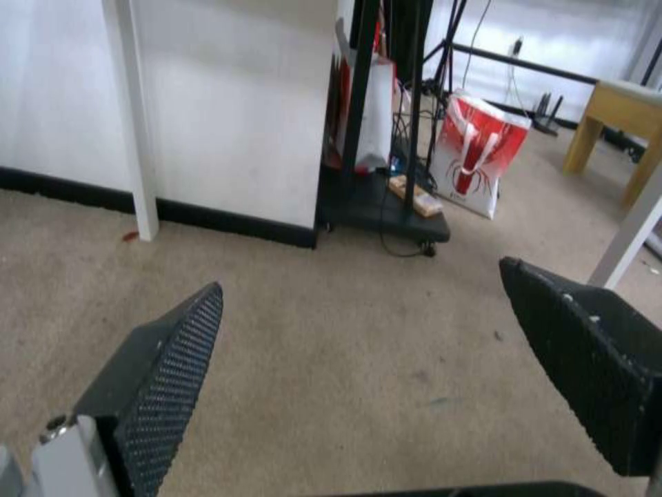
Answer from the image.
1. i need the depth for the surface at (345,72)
1.037 m.
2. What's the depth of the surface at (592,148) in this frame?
1.943 m.
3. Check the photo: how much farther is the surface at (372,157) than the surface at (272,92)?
0.305 m.
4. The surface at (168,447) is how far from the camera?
0.083 m.
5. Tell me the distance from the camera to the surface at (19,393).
0.548 m.
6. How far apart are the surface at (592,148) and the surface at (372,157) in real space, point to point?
1.644 m.
